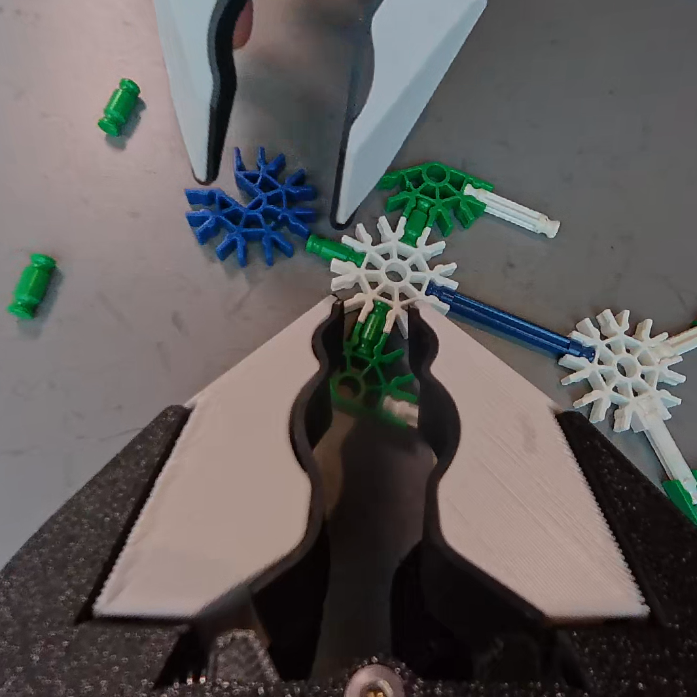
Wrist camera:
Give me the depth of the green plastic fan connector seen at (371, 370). 15.3 cm
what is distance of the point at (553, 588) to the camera 6.4 cm
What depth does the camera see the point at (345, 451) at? 14.7 cm
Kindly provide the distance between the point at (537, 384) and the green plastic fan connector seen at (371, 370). 5.2 cm
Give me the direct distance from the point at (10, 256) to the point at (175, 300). 4.6 cm
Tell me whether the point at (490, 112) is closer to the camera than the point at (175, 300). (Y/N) N
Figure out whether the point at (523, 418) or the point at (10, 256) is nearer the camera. the point at (523, 418)
